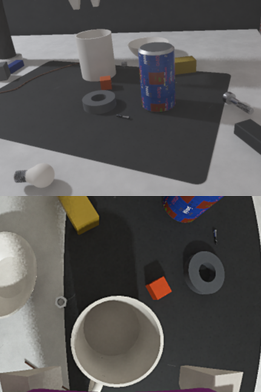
the cube @ column 158, row 288 depth estimate: 27.3 centimeters.
camera-to-block @ column 75, row 203 distance: 25.3 centimeters.
the bowl @ column 1, row 275 range from camera: 25.9 centimeters.
deeper of the spot at column 31, row 315 and the spot at column 240, row 199: The spot at column 240, row 199.
